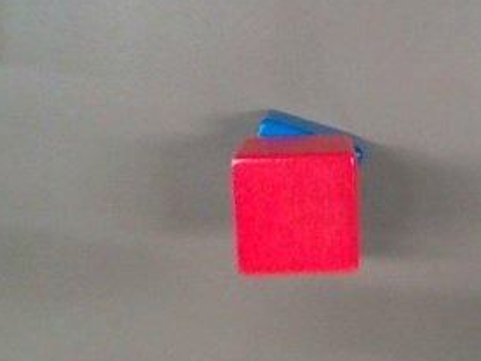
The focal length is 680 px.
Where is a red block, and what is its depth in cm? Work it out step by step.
Position in the image: (297, 187)
Edge pixels: (235, 206), (358, 202)
Apparent size = sqrt((358 - 235)^2 + (206 - 202)^2) = 123 px
Real size ≈ 4.9 cm
Distance from the camera = focal length * real size / apparent size = 680 * 4.9 / 123 = 27.1 cm
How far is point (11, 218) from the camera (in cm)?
36.3
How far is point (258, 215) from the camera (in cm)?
26.6
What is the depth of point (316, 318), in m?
0.375
